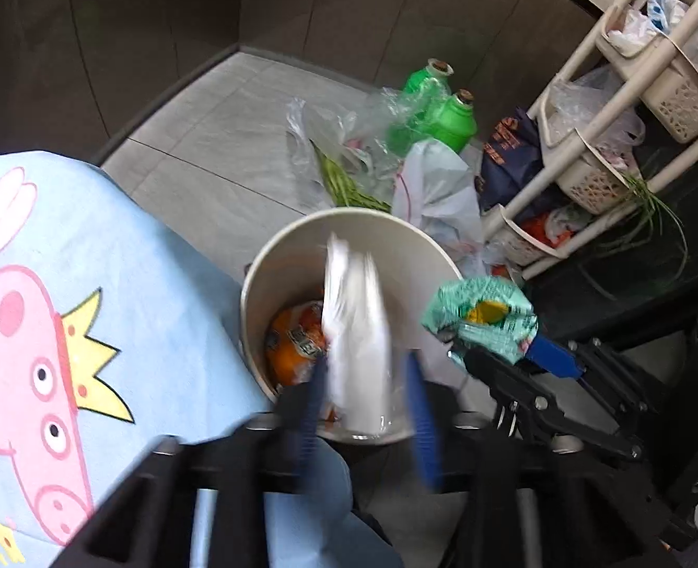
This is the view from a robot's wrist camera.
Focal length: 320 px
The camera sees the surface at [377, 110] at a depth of 0.699 m.
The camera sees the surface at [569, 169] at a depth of 0.504 m.
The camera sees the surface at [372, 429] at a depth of 0.168 m.
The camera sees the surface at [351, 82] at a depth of 1.050 m.
